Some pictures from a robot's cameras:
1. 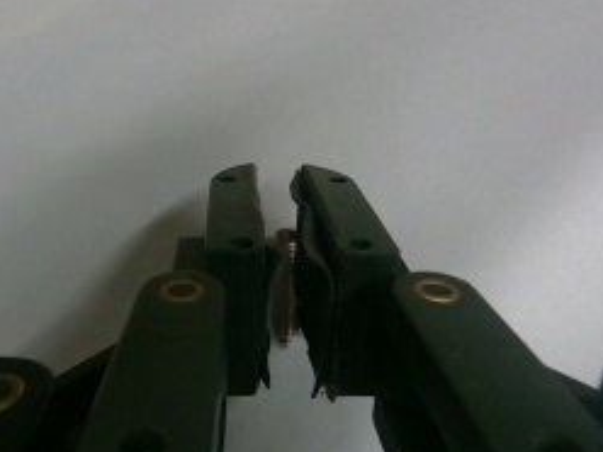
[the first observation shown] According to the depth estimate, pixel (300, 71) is 14.0 cm from the camera.
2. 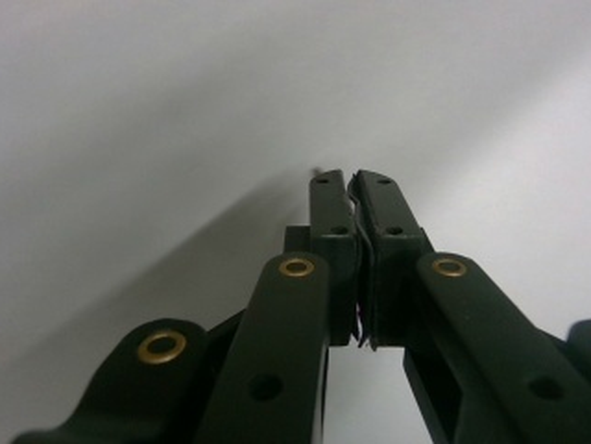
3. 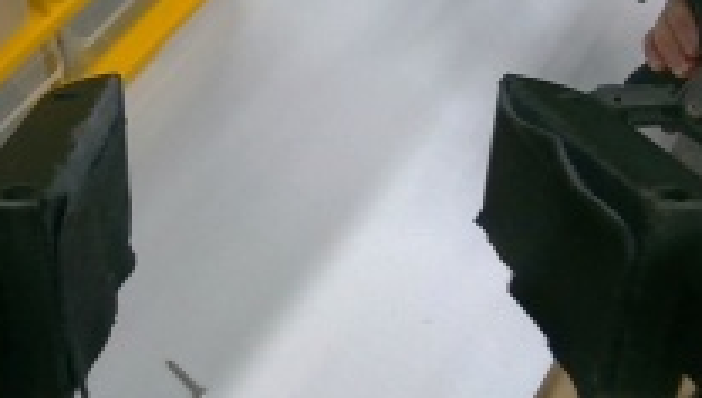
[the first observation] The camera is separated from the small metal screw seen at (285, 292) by 9.1 cm.
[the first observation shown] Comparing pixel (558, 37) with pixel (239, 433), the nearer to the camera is pixel (239, 433).
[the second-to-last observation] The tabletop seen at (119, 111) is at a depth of 12.5 cm.
